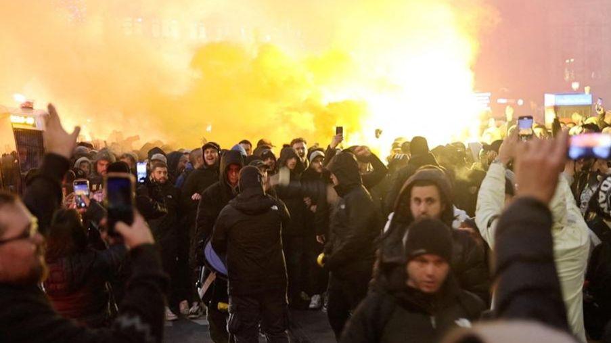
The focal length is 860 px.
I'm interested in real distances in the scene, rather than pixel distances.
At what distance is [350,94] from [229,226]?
59.0ft

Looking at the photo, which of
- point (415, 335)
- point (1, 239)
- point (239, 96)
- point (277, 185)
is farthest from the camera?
point (239, 96)

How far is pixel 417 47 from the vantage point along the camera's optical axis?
25734 mm

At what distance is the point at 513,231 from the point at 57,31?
29.5 meters

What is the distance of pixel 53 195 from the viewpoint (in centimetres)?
362

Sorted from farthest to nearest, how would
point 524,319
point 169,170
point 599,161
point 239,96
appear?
point 239,96
point 169,170
point 599,161
point 524,319

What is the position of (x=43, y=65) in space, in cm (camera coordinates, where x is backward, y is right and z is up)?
(-3075, -935, 380)

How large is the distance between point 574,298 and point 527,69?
75069 mm

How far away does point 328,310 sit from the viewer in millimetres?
6957

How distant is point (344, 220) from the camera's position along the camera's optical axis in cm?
694

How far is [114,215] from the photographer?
8.77 ft

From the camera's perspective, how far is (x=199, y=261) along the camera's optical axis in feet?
27.1

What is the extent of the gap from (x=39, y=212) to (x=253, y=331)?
3708mm

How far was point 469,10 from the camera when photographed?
2633 cm

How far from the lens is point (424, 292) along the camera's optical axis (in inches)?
142

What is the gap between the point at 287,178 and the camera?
413 inches

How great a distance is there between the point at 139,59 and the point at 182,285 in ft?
71.1

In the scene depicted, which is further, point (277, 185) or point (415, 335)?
point (277, 185)

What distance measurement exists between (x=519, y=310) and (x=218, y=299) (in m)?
6.16

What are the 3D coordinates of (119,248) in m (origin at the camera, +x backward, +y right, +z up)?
(-5.12, -1.11, -0.46)

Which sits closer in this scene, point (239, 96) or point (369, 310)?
point (369, 310)

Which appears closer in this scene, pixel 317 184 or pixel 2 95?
pixel 317 184

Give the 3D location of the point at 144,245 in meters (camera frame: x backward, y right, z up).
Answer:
(-2.72, -0.51, -0.23)
